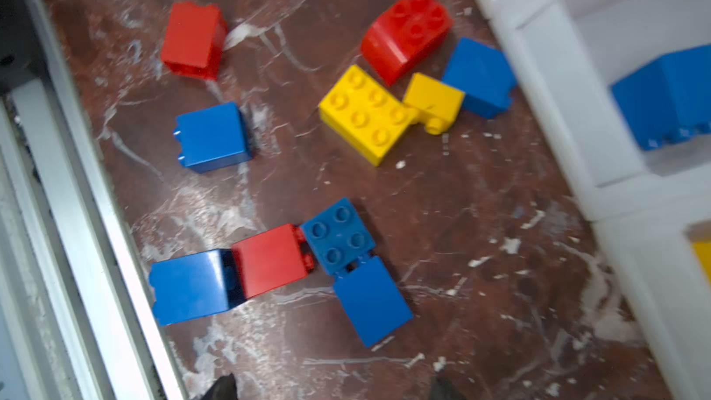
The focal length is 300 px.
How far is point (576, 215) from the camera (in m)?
0.185
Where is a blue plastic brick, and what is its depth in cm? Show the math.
Position in the image: (209, 132)
Endpoints: (181, 146), (245, 129)
Span in the image = √((245 - 181)² + (146 - 129)²) = 66 px
True span ≈ 4.1 cm
Distance from the camera = focal length × true span / span in the image = 300 × 4.1 / 66 = 18.6 cm
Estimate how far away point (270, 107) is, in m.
0.201
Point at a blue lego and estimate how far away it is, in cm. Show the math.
Position in the image: (195, 281)
Endpoints: (187, 256), (201, 316)
Span in the image = √((201 - 187)² + (316 - 256)²) = 62 px
True span ≈ 3.1 cm
Distance from the camera = focal length × true span / span in the image = 300 × 3.1 / 62 = 15.0 cm
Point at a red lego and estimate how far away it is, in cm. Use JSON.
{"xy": [408, 31], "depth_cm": 17.7}
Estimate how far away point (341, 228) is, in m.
0.172
